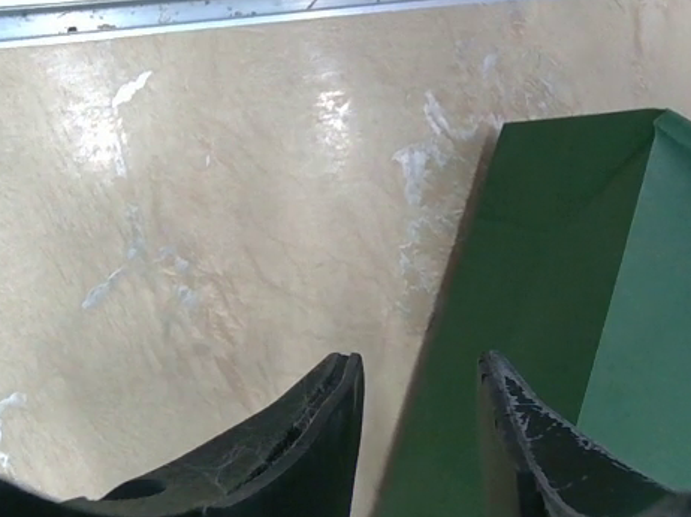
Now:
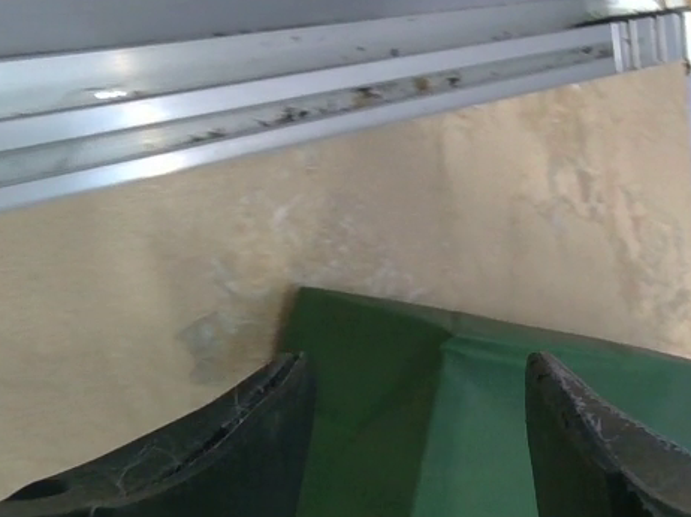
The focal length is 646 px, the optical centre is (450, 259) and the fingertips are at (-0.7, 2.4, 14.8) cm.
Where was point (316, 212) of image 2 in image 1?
[520, 65]
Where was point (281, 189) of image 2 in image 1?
[491, 39]
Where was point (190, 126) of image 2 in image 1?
out of view
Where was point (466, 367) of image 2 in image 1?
[675, 151]
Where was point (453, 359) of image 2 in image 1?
[663, 139]
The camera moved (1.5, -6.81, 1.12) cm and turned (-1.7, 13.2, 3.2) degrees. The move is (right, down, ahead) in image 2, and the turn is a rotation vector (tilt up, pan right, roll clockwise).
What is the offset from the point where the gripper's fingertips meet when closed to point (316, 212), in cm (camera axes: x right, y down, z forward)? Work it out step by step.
In image 1: (520, 65)
Lens distortion: small
With the camera's turn undone = (520, 65) rotated by (1.7, -13.2, -3.2) degrees = (359, 44)
Shift in y = 44 - 212 = -168 px
Pixels from centre = 44 - 259 = -215 px
Depth = (focal length * move down - pixels from centre * move ahead) / shift = (646 * (-6.81) - (-215) * 1.12) / (-168) = (-4399.26 - (-240.8)) / (-168) = -4158.46 / (-168) = 24.8 cm
Right of the camera = (x - centre x) * depth / focal length = (316 - 450) * 24.8 / 646 = -5.1 cm
Down from the camera = (y - centre y) * depth / focal length = (212 - 259) * 24.8 / 646 = -1.8 cm
From the fingertips = (right, down, depth) - fingertips = (-5.1, -1.8, 24.8) - (-0.7, 2.4, 14.8) = (-4.4, -4.2, 10.0) cm
Between the fingers? no
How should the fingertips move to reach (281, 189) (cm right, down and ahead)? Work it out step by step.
In image 1: (491, 39)
Lens distortion: small
With the camera's turn undone = (491, 39) rotated by (1.7, -13.2, -3.2) degrees = (327, 16)
Shift in y = 16 - 189 = -173 px
Pixels from centre = 16 - 259 = -243 px
Depth = (focal length * move down - pixels from centre * move ahead) / shift = (646 * (-6.81) - (-243) * 1.12) / (-173) = (-4399.26 - (-272.16)) / (-173) = -4127.1 / (-173) = 23.9 cm
Right of the camera = (x - centre x) * depth / focal length = (281 - 450) * 23.9 / 646 = -6.3 cm
Down from the camera = (y - centre y) * depth / focal length = (189 - 259) * 23.9 / 646 = -2.6 cm
From the fingertips = (right, down, depth) - fingertips = (-6.3, -2.6, 23.9) - (-0.7, 2.4, 14.8) = (-5.6, -5.0, 9.1) cm
Between the fingers? no
